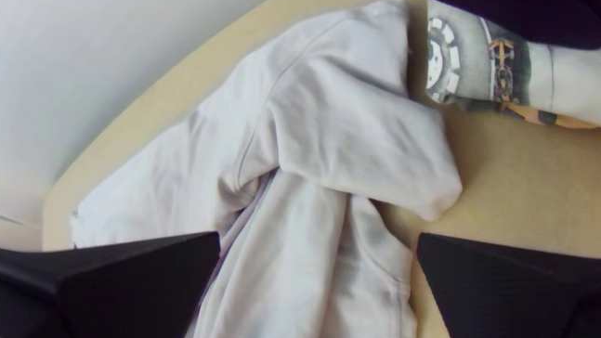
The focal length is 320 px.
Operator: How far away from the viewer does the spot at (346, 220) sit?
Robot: 0.21 meters
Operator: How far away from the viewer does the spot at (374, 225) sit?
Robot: 0.20 meters
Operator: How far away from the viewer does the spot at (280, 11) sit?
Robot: 0.31 meters
